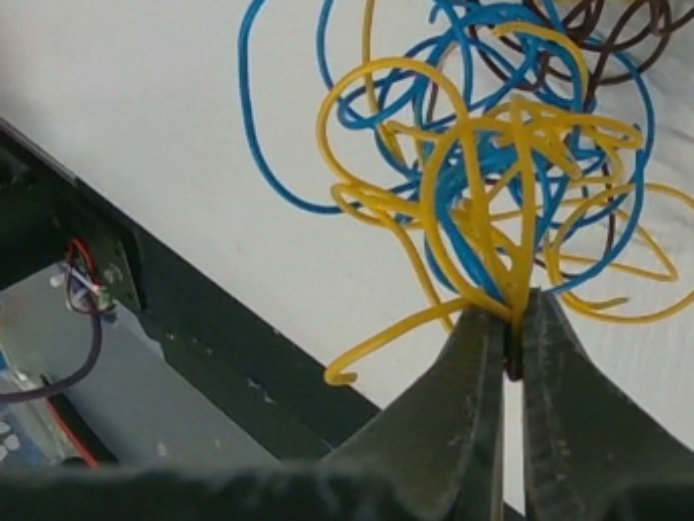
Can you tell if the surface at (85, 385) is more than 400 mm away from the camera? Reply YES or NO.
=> YES.
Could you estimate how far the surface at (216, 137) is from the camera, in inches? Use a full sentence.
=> The depth of the surface at (216, 137) is 16.9 in.
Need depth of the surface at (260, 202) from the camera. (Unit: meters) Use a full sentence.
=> The depth of the surface at (260, 202) is 0.427 m.
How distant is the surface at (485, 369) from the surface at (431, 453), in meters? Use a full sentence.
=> The distance separating the surface at (431, 453) and the surface at (485, 369) is roughly 0.025 m.
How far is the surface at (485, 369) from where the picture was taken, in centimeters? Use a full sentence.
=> Relative to the camera, the surface at (485, 369) sits at a depth of 10.4 cm.
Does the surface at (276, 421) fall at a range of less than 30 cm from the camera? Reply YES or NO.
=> NO.
